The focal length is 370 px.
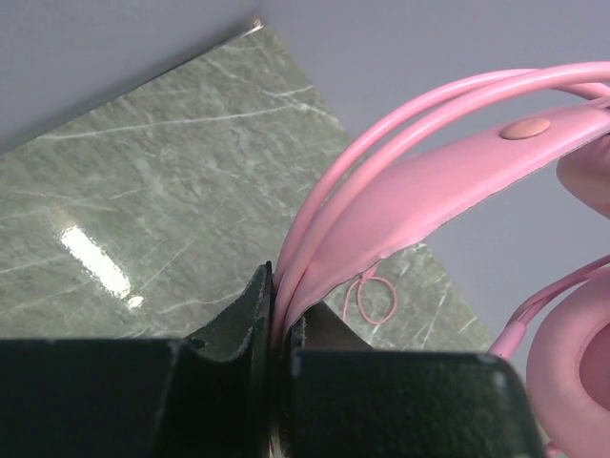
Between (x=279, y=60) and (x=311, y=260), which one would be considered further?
(x=279, y=60)

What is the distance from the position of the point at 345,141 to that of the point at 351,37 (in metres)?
0.156

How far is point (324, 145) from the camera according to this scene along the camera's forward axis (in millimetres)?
587

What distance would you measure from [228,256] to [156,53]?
26.4 centimetres

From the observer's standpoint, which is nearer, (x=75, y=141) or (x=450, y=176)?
(x=450, y=176)

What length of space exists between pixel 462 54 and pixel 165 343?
498 millimetres

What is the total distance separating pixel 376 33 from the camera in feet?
1.601

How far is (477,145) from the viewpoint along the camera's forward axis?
3.77 inches

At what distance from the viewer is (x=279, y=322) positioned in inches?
3.72

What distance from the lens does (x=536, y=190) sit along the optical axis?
0.480 m

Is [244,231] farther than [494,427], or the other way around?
[244,231]

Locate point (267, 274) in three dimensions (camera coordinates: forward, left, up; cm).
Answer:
(13.2, 1.3, -1.5)

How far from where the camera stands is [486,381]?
0.033 m

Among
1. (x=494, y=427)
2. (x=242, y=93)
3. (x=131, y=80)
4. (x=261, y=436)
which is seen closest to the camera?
(x=494, y=427)

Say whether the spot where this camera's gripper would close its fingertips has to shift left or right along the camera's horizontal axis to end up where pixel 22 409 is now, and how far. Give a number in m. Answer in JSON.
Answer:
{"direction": "left", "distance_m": 0.018}

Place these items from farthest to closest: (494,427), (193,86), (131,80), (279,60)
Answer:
(279,60), (193,86), (131,80), (494,427)

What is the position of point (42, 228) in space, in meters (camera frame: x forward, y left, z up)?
(0.378, 0.268, 0.003)

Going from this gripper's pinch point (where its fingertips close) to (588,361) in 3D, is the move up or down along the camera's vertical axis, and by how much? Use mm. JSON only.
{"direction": "down", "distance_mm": 44}

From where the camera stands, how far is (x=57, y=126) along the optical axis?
0.405 metres

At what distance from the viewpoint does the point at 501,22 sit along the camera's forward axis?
0.391 m

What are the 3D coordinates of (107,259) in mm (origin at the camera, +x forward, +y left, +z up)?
(403, 214, -30)

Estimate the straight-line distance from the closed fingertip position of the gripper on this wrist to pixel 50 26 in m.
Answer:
0.298

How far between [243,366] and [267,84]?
557 mm

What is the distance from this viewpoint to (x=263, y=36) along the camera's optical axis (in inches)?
22.37

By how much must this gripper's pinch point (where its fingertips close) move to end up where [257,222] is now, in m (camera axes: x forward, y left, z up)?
(0.354, 0.056, 0.029)

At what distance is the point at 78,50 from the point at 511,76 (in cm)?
37.9

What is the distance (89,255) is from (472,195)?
411mm
